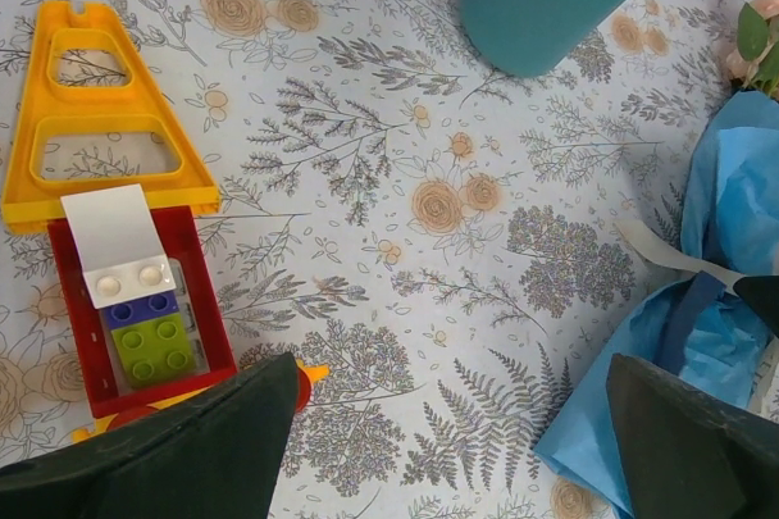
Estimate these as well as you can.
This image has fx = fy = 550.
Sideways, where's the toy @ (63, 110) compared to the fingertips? 8.0 inches to the left.
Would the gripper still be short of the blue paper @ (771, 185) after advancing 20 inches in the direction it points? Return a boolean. False
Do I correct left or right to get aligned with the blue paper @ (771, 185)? Right.
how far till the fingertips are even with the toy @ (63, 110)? 6.8 inches.
